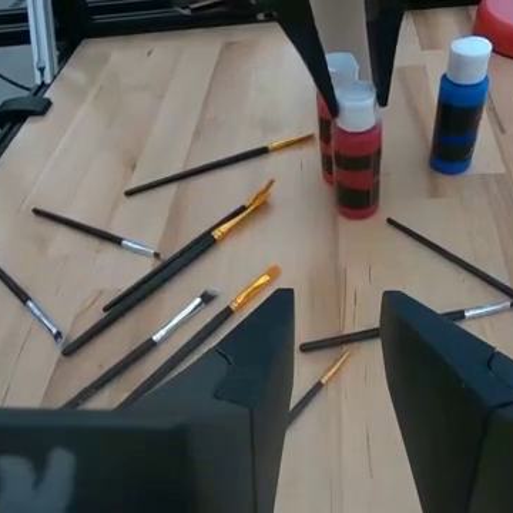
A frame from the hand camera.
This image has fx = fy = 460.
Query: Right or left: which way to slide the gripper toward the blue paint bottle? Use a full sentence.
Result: Aligning the TCP with the blue paint bottle requires a shift to the right.
